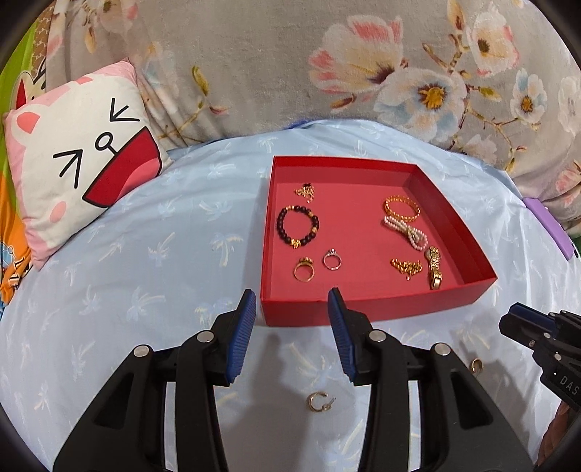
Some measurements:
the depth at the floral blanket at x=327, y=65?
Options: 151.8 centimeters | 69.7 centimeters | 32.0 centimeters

32.0 centimeters

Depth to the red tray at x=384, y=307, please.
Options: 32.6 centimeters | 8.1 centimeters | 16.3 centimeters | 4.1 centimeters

16.3 centimeters

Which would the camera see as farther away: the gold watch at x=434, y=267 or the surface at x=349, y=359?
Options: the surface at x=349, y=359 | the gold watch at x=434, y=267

the gold watch at x=434, y=267

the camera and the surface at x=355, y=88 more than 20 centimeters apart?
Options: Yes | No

Yes

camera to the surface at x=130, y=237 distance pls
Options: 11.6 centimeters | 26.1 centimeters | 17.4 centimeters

26.1 centimeters

